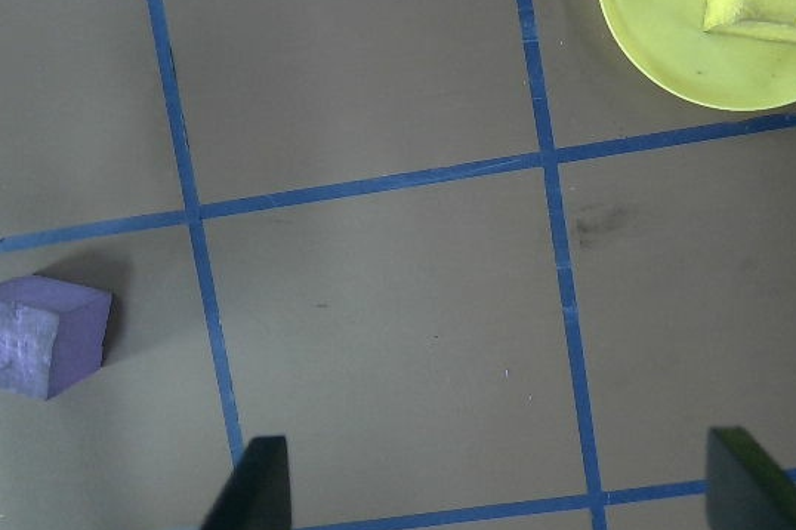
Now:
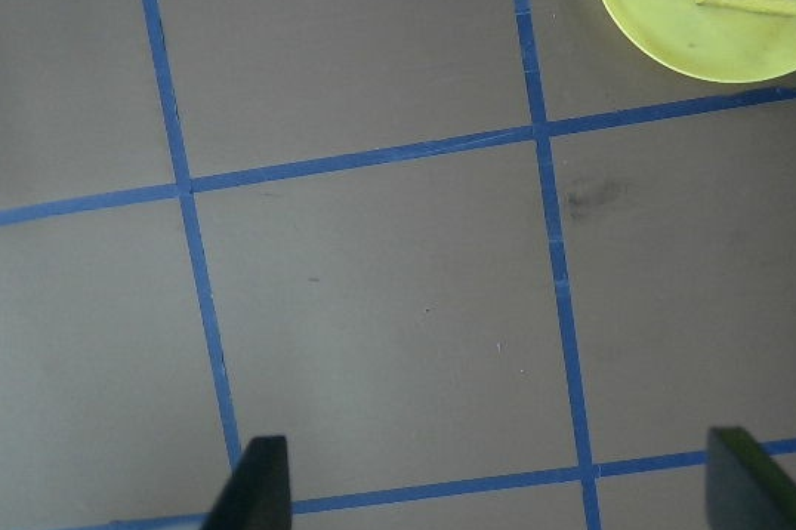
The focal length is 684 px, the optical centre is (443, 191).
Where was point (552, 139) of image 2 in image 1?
[560, 166]
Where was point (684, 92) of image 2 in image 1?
[692, 119]
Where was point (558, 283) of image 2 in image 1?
[567, 309]
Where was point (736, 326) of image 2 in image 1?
[745, 353]
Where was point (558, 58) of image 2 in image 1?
[566, 85]
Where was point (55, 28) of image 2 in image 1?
[66, 56]
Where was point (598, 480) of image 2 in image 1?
[607, 508]
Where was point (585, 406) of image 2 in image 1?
[594, 433]
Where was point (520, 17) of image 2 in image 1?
[527, 44]
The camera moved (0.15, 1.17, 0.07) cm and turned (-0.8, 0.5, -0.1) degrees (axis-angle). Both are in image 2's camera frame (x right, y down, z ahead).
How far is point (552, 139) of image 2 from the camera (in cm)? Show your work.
In image 1: (560, 166)
Lens distortion: small
Corrected for the turn = (560, 166) rotated by (0.8, -0.5, 0.1) degrees = (554, 157)
Disparity in y = 157 − 139 = 18 px
Pixels from centre = 157 − 191 = -34 px
Depth = (focal length × move down − pixels from centre × move ahead) / disparity = (684 × 1.17 − (-34) × 0.07) / 18 = (800.28 − (-2.38)) / 18 = 802.66 / 18 = 44.6 cm
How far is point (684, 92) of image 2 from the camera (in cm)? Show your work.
In image 1: (692, 119)
Lens distortion: small
Corrected for the turn = (692, 119) rotated by (0.8, -0.5, 0.1) degrees = (686, 110)
Disparity in y = 110 − 92 = 18 px
Pixels from centre = 110 − 191 = -81 px
Depth = (focal length × move down − pixels from centre × move ahead) / disparity = (684 × 1.17 − (-81) × 0.07) / 18 = (800.28 − (-5.67)) / 18 = 805.95 / 18 = 44.8 cm
